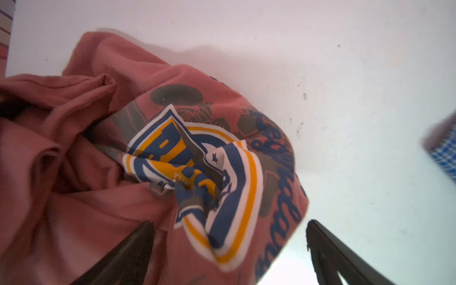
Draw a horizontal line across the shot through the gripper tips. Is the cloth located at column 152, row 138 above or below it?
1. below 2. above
2
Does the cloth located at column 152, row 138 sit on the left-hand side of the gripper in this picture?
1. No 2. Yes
2
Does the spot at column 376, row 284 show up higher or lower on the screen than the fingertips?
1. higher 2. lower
2
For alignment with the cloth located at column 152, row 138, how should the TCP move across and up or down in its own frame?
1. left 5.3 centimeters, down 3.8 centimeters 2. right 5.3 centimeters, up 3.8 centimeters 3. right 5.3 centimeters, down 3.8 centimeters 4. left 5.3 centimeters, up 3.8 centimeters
4
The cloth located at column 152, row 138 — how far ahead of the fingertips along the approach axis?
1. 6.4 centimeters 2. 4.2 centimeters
2
